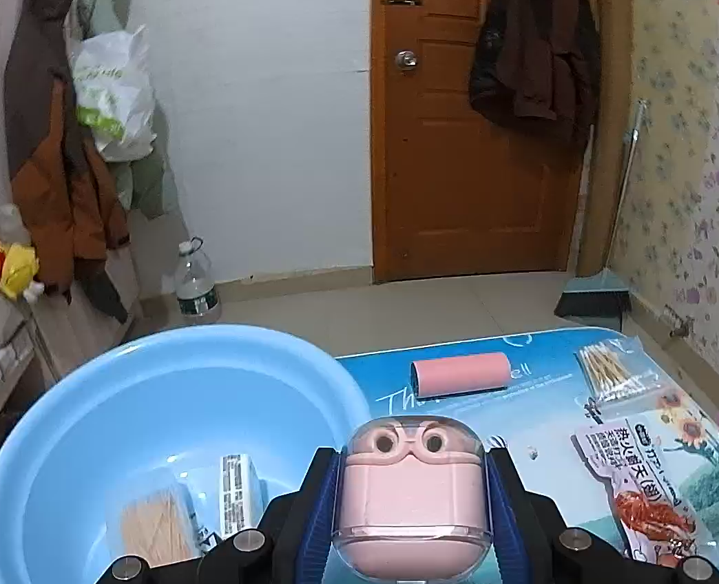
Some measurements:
Q: How far away from the viewer does the small white box at column 238, row 494 sit (metres)?
A: 0.222 meters
Q: Distance from the small white box at column 238, row 494 to the spot at pixel column 287, row 264 (metres)?
A: 1.495 meters
Q: What's the spatial distance between the light blue basin at column 69, row 435 and the spot at pixel column 712, row 206 (metres)?
A: 1.562 meters
Q: At what distance from the camera does the light blue basin at column 69, row 435 appear (metres)?
A: 0.244 meters
Q: how far the pink earbud case at column 412, row 504 from the spot at pixel column 520, row 133
Answer in metres.
A: 1.682 meters
Q: How far does the spot at pixel column 505, row 290 sit from the spot at pixel column 618, row 88 (metres)?
A: 0.967 meters
Q: Depth estimate for the pink earbud case at column 412, row 504, please. Answer in metres.
A: 0.090 meters
Q: Tell me if the spot at pixel column 576, row 102 is farther away than the spot at pixel column 505, row 290.
A: no
